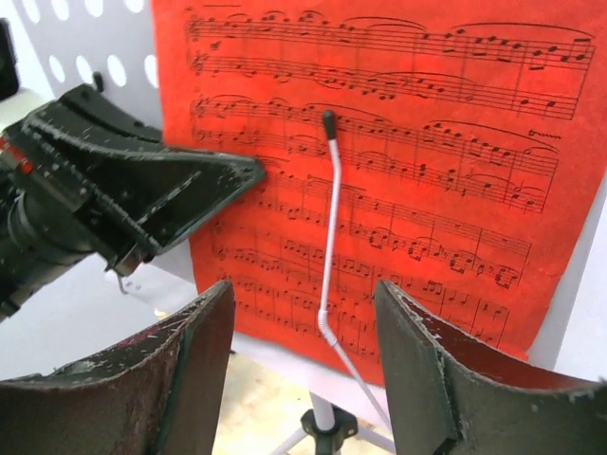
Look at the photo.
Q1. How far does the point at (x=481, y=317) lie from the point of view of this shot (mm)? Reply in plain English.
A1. As far as I can tell, the point at (x=481, y=317) is 188 mm from the camera.

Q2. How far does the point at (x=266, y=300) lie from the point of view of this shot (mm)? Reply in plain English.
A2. As far as I can tell, the point at (x=266, y=300) is 271 mm from the camera.

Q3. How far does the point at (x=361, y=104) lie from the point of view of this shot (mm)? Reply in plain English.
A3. As far as I can tell, the point at (x=361, y=104) is 175 mm from the camera.

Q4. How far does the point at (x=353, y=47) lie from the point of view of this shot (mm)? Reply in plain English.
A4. As far as I can tell, the point at (x=353, y=47) is 165 mm from the camera.

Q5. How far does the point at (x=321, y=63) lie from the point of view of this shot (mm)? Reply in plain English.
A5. As far as I can tell, the point at (x=321, y=63) is 177 mm from the camera.

